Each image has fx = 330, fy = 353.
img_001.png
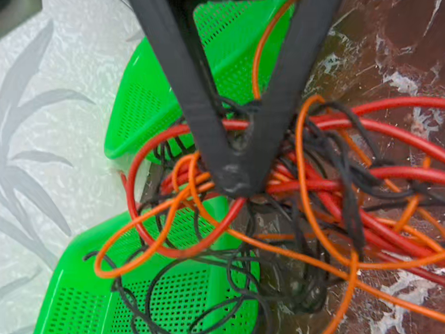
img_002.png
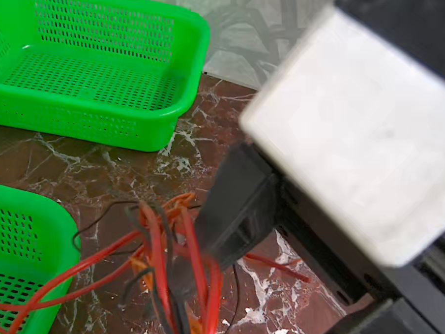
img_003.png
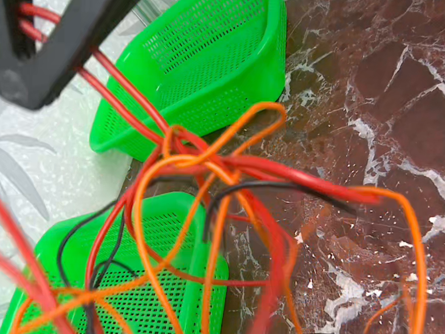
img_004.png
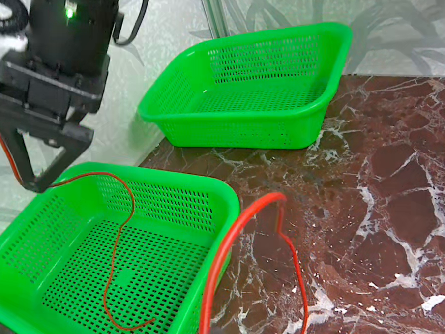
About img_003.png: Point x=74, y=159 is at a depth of 62 centimetres.
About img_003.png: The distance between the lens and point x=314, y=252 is 34 centimetres.
